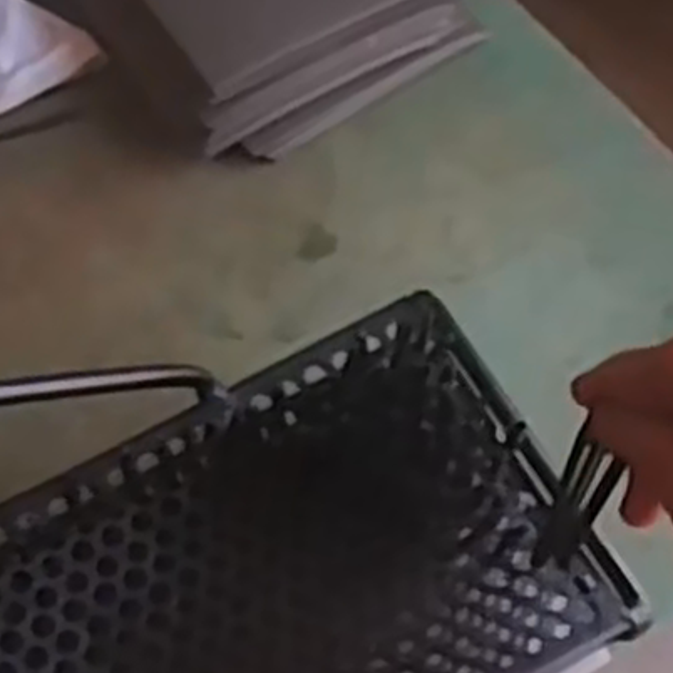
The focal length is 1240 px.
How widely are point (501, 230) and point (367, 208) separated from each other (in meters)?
0.066

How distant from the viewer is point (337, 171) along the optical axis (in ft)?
2.035

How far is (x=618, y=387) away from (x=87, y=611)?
193 mm

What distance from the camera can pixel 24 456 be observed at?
1.763 feet

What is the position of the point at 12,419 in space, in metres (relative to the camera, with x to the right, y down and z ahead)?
(-0.142, 0.036, 0.535)

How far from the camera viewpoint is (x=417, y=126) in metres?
0.638

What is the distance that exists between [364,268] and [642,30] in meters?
1.021

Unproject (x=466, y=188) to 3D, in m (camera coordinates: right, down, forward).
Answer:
(0.063, -0.072, 0.624)

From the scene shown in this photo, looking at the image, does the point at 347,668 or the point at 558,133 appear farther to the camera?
the point at 558,133

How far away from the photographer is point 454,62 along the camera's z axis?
0.661m

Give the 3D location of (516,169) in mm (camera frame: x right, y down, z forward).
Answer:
(88, -82, 632)

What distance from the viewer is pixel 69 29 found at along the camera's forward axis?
0.645 meters

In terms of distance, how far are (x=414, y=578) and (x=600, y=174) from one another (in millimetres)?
275

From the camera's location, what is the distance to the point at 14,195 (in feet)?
2.018

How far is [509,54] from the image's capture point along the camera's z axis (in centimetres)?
66.6

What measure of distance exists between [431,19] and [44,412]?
27.6cm

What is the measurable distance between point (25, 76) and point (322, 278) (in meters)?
0.190

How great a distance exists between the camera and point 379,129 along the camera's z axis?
2.082ft

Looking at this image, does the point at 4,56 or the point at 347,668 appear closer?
the point at 347,668

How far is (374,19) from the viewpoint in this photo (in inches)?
24.13
